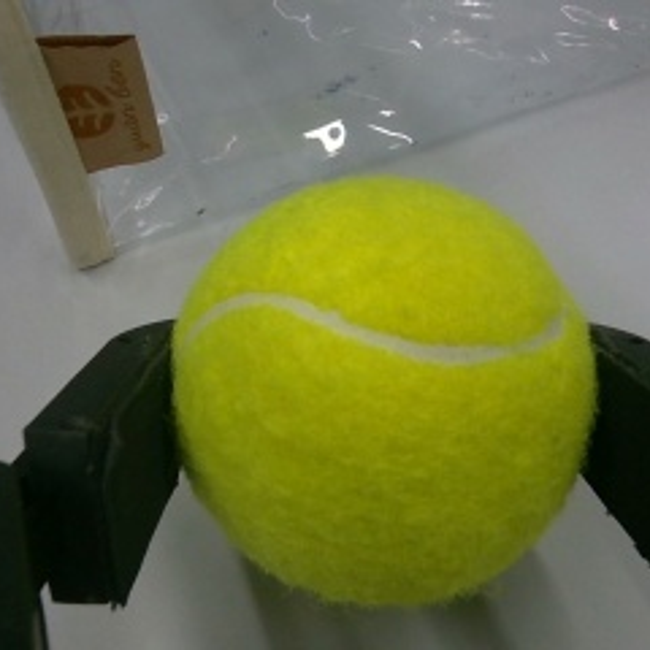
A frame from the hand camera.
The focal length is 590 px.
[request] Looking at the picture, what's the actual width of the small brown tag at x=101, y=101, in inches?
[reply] The breadth of the small brown tag at x=101, y=101 is about 0.7 inches.
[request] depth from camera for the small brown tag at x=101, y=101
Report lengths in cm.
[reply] Relative to the camera, the small brown tag at x=101, y=101 sits at a depth of 11.7 centimetres.
